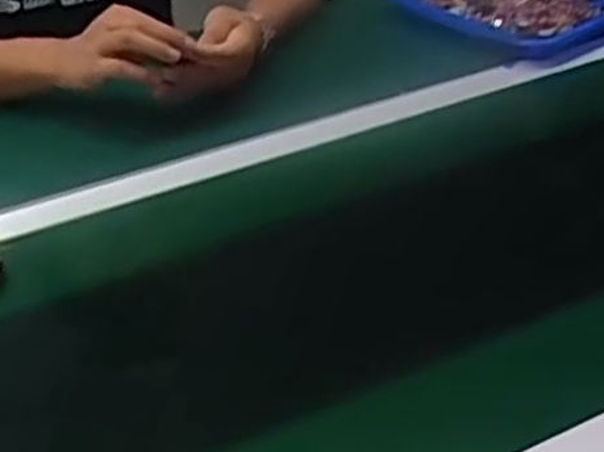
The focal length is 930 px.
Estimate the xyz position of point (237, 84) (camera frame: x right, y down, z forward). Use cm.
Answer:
(-6.7, -14.6, 97.2)

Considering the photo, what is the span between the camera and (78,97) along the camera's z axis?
975 mm

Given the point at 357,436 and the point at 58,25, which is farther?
the point at 58,25

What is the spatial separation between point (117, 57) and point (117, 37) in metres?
0.022

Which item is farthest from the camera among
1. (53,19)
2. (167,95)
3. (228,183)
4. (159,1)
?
(159,1)

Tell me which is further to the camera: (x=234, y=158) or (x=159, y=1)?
(x=159, y=1)

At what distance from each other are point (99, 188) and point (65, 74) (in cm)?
17.3

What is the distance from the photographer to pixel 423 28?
108.1 centimetres

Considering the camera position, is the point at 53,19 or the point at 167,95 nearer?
the point at 167,95

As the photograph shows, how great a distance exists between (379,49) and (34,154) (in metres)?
0.408

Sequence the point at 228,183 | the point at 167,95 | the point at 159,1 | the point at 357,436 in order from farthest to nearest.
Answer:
the point at 159,1 > the point at 167,95 > the point at 228,183 > the point at 357,436

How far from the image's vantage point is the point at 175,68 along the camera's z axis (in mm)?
879

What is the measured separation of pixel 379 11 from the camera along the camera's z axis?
109.8cm

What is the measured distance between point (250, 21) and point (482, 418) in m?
0.506

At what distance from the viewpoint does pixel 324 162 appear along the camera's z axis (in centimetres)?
83.7

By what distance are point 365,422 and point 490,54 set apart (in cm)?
53.8

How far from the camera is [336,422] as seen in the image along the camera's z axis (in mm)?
594

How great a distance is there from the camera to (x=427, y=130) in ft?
2.821

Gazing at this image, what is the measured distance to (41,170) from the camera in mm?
876

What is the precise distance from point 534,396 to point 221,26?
1.562 feet

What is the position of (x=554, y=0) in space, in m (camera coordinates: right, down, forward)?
(0.292, -0.261, 1.083)

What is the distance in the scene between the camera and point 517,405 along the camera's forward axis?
0.638m

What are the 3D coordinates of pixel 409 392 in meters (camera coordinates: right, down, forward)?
(0.071, 0.109, 0.604)
